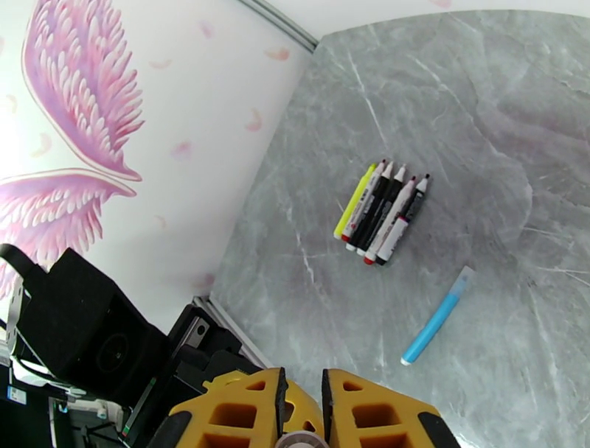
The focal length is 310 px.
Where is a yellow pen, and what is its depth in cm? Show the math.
Location: (354, 200)
Edges: (335, 237), (371, 164)
Apparent span = sqrt((371 - 335)^2 + (237 - 164)^2) = 81 px
Real span: about 11.9 cm
Depth = focal length * real span / apparent span = 310 * 11.9 / 81 = 45.5 cm
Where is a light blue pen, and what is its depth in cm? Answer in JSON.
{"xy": [435, 324], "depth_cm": 31.1}
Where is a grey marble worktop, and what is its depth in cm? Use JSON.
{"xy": [457, 110], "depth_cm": 37.1}
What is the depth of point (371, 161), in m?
0.46
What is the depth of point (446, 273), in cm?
33.1
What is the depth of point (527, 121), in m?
0.29
